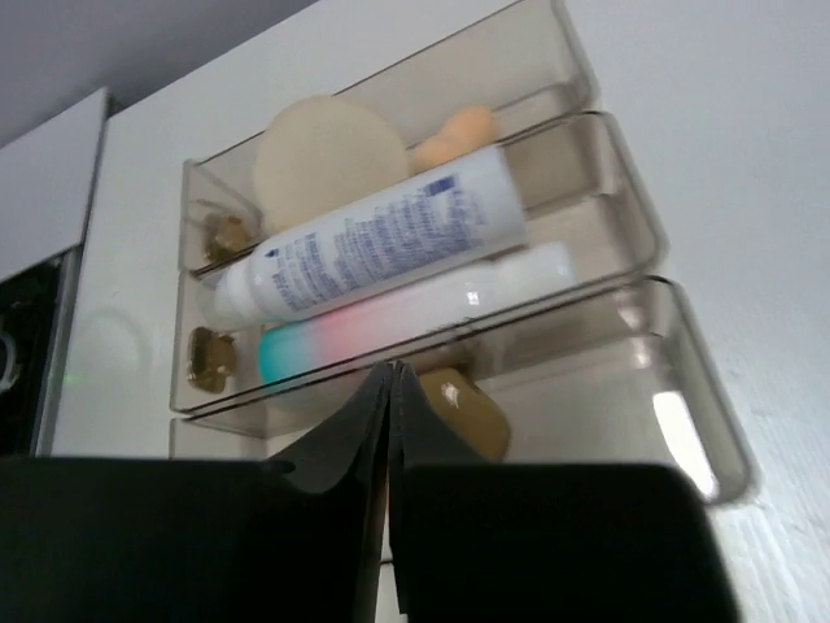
Q1. To get my fingers lined up with the white bottle near <454, 214>, which way and how far do I move sideways? No need to be exact.
A1. 0.02 meters right to line up with the white bottle near <454, 214>.

